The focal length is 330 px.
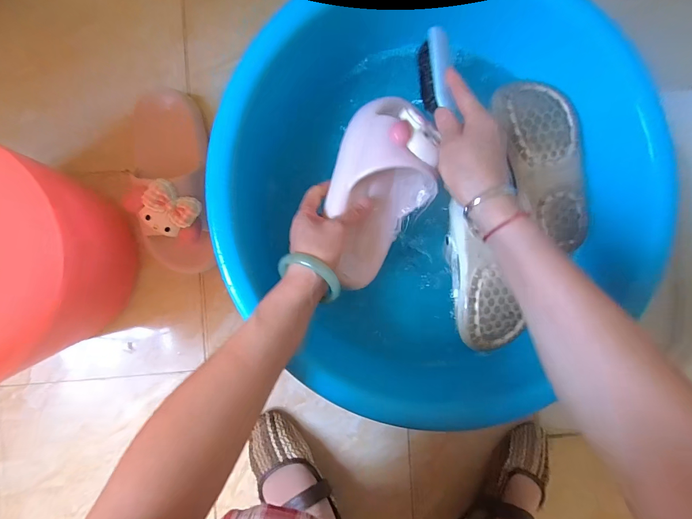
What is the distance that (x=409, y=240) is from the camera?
1.398 feet

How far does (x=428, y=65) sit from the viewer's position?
35.1 centimetres

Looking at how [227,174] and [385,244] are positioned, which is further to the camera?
[385,244]

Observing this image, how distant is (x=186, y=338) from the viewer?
19.23 inches

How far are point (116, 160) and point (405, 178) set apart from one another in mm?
402

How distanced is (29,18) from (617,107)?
0.800 metres

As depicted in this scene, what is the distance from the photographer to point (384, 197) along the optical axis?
1.318 ft

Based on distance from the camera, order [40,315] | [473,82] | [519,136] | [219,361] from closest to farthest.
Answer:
1. [219,361]
2. [40,315]
3. [519,136]
4. [473,82]

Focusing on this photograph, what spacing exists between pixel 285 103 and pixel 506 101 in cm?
26.9

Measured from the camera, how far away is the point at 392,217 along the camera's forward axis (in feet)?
1.343

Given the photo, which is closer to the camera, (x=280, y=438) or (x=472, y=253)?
(x=472, y=253)

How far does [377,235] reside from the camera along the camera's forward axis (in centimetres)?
39.8

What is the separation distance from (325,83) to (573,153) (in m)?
0.325

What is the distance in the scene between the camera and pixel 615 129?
386mm

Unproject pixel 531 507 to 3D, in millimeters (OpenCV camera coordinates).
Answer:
(280, 375, 495)

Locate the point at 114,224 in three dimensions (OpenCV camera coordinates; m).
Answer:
(-0.292, -0.045, 0.414)

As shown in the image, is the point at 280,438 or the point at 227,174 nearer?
the point at 227,174

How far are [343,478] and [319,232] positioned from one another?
0.404 metres

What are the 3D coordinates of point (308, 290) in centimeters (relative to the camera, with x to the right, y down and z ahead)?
(-3.4, 2.8, 30.3)

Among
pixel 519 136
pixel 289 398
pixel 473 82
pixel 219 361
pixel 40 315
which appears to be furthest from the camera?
pixel 289 398

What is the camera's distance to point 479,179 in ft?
0.953

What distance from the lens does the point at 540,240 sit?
26.1cm

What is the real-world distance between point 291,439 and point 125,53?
61.4 centimetres
